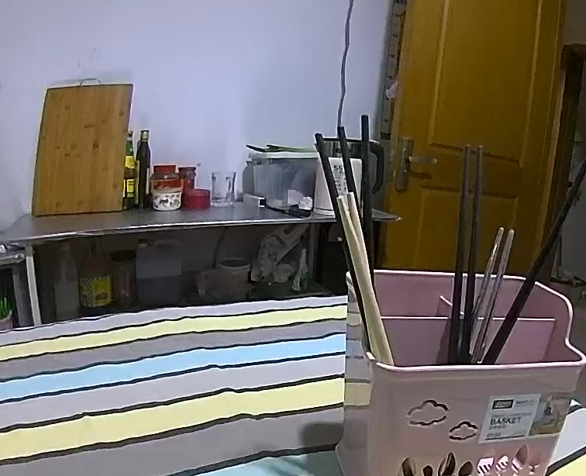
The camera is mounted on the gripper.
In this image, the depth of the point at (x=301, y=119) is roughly 182.0 centimeters.
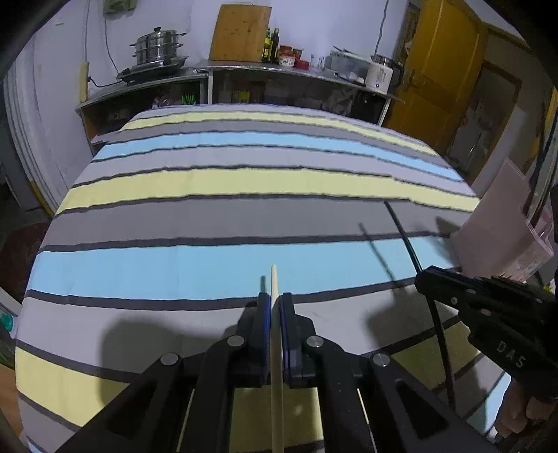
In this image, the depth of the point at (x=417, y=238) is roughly 19.9 centimeters.
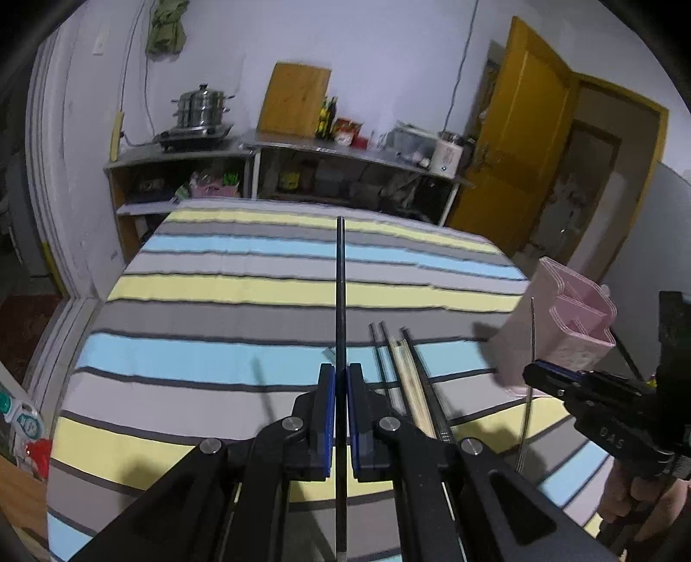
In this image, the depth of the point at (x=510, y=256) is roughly 184.5 centimeters.
